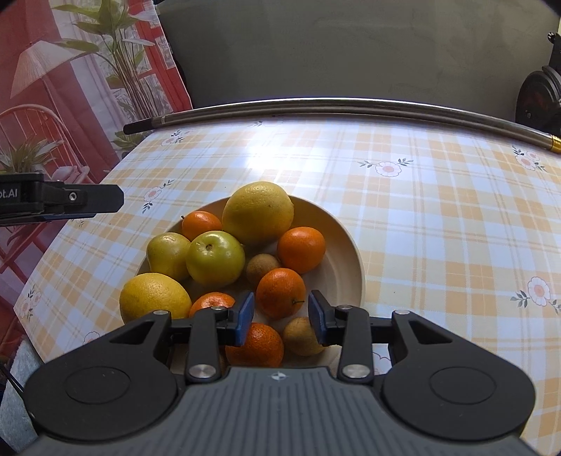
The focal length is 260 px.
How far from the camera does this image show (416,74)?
98.2cm

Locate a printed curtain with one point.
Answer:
(70, 88)

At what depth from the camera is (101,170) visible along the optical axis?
0.689 meters

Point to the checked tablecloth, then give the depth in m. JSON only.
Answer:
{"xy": [438, 218], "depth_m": 0.184}

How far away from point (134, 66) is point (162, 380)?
966 millimetres

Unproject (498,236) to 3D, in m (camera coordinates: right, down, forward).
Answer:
(0.177, 0.002, 0.155)

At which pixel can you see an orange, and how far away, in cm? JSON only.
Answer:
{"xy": [279, 293], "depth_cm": 13.2}

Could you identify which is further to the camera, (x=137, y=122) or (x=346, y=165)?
(x=137, y=122)

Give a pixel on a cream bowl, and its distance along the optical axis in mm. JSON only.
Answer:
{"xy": [345, 242], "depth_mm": 174}

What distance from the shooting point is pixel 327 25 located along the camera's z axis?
3.124ft

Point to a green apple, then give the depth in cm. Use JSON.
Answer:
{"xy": [215, 258], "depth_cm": 16.8}

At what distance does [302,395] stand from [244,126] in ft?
1.279

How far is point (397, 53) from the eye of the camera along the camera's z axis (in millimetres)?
940

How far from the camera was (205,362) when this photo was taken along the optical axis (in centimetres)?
6.1

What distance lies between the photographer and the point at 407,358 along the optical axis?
0.186 ft

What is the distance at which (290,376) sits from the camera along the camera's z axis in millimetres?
55

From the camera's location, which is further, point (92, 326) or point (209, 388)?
point (92, 326)

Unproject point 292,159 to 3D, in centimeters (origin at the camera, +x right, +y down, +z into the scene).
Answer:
(1.5, -8.1, 28.2)

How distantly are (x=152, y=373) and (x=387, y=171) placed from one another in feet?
0.815

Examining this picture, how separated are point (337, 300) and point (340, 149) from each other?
185mm

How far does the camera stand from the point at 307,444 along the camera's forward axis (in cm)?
3.5

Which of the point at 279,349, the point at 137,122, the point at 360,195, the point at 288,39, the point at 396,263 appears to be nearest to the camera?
the point at 279,349

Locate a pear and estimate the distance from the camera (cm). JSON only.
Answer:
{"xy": [167, 253], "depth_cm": 17.8}
